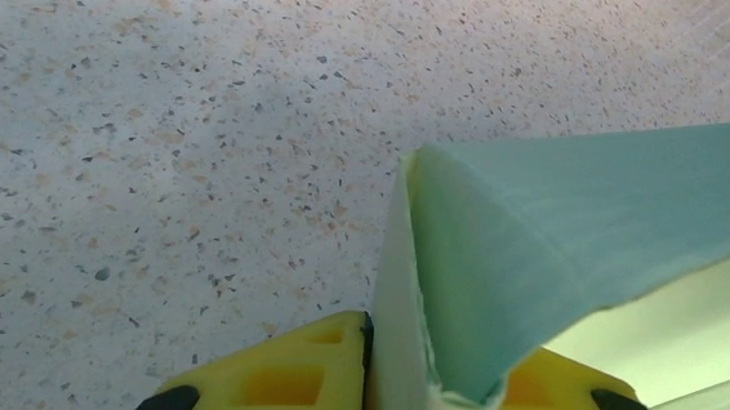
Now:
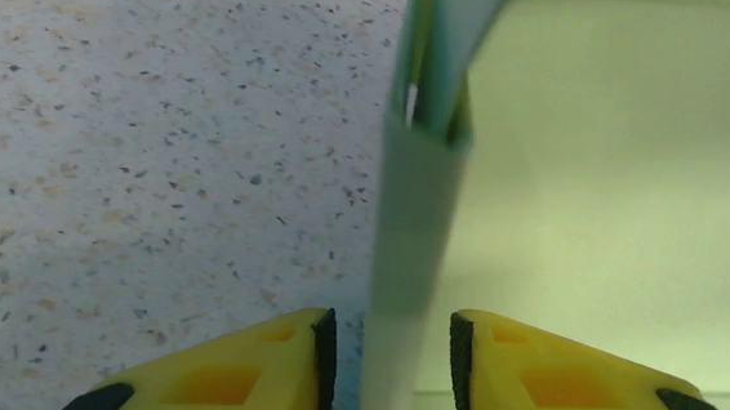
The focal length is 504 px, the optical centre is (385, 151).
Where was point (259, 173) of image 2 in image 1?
[107, 265]
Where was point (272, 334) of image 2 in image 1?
on the gripper
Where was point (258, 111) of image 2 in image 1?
[107, 189]
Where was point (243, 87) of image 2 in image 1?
[88, 159]
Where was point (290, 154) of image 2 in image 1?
[146, 239]
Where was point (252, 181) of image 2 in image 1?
[97, 275]
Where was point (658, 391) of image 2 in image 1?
on the gripper
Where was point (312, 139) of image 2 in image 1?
[173, 221]
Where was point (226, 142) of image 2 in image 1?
[64, 229]
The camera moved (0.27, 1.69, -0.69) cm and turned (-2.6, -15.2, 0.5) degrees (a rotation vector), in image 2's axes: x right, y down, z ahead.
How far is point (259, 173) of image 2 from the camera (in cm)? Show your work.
Match in image 1: (107, 265)
Lens distortion: small
Corrected for the turn = (107, 265) rotated by (2.6, 15.2, -0.5) degrees = (265, 233)
Shift in y = 233 - 173 = 60 px
Pixels from centre = 233 - 151 = 82 px
Depth = (focal length * move down - pixels from centre * move ahead) / shift = (504 * 1.69 - 82 * (-0.69)) / 60 = (851.76 - (-56.58)) / 60 = 908.34 / 60 = 15.1 cm
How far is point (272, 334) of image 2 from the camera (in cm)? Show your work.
Match in image 1: it moves with the camera, so can't triangulate
Depth by eye ≈ 7.9 cm
